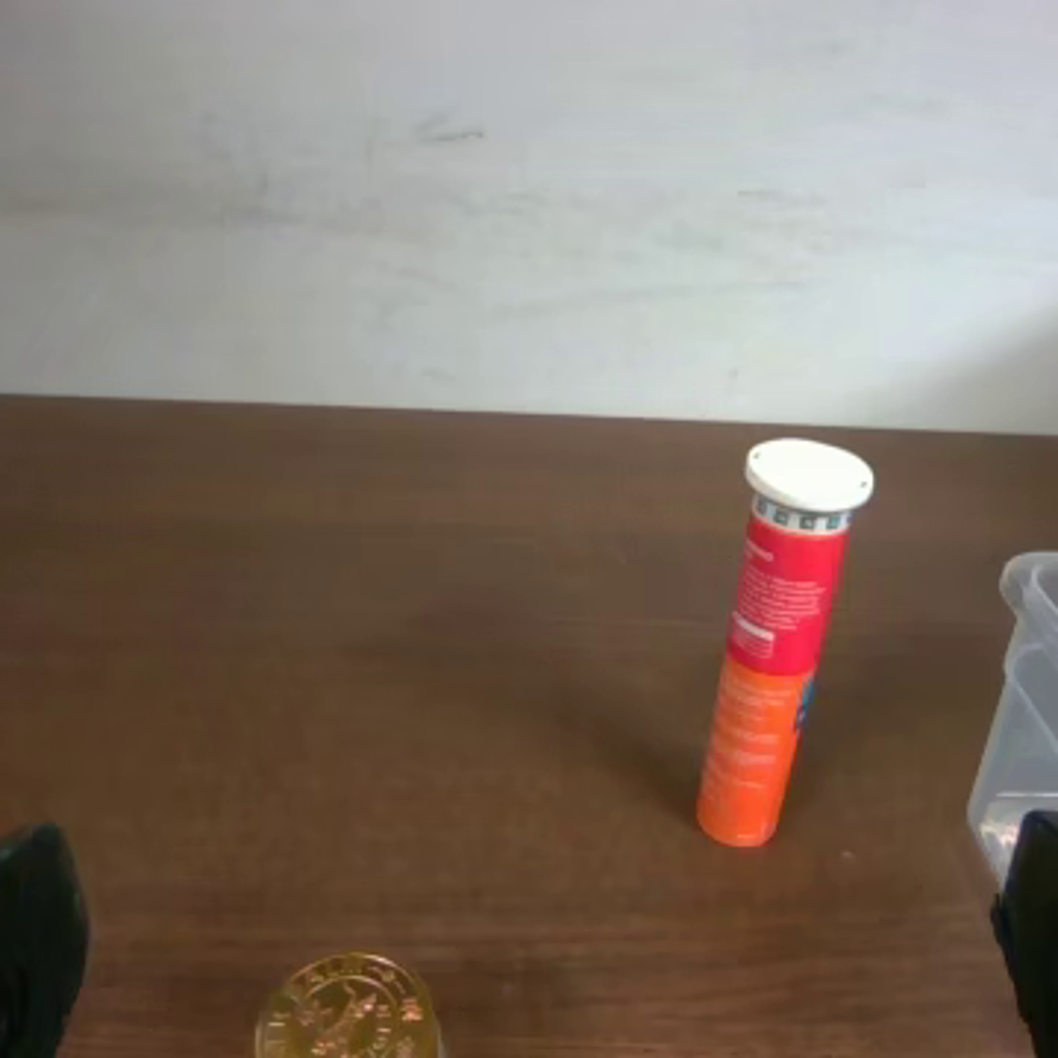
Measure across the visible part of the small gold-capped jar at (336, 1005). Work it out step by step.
Actual span ≈ 4.5 cm
Endpoints: (265, 1005), (430, 1005)
Span in the image = 430 − 265 = 165 px
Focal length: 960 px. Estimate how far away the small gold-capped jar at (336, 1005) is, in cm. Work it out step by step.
Distance = focal length × actual span / span in the image = 960 × 4.5 / 165 = 26.2 cm
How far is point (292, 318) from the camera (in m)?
0.597
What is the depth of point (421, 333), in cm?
60.4
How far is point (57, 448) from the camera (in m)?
0.555
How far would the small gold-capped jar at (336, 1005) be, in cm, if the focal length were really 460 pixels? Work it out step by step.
Distance = focal length × actual span / span in the image = 460 × 4.5 / 165 = 12.5 cm
